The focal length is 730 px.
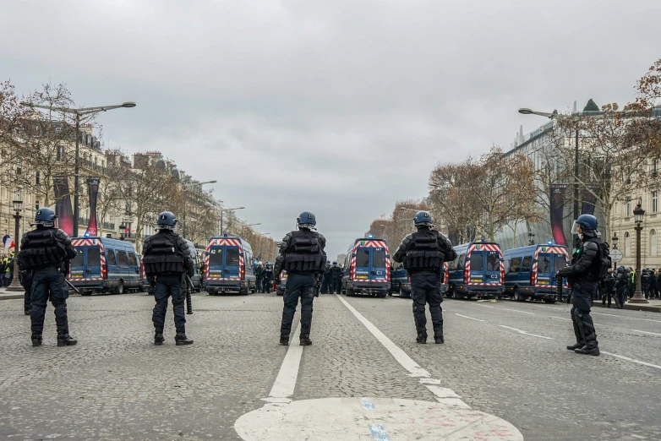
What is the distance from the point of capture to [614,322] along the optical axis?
18.1m

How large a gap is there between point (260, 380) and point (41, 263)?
438 centimetres

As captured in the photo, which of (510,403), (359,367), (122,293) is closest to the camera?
(510,403)

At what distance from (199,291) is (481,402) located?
41.0 metres

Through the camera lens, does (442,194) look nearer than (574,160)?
No

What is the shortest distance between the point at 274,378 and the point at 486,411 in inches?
85.8

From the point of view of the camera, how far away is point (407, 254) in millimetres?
10156

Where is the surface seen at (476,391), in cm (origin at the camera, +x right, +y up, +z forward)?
(125, -147, 628)

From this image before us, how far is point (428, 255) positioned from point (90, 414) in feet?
18.9

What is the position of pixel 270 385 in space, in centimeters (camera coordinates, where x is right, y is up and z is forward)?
(-52, -145, 642)

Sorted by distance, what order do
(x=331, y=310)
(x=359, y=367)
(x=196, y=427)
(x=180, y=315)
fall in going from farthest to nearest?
(x=331, y=310) → (x=180, y=315) → (x=359, y=367) → (x=196, y=427)

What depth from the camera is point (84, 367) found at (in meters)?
7.60

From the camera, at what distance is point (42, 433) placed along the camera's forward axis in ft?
15.3

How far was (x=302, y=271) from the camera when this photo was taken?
32.1 ft

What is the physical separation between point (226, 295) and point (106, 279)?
5.65m

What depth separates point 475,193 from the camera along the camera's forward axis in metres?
57.1

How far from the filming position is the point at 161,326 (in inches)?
384

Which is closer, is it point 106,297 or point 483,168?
point 106,297

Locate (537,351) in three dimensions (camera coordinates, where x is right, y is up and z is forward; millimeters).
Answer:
(2731, -1726, 9680)

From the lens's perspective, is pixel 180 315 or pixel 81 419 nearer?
pixel 81 419

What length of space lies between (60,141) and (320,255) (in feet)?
95.5

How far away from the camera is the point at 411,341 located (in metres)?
10.5

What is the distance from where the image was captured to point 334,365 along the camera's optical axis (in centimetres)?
780
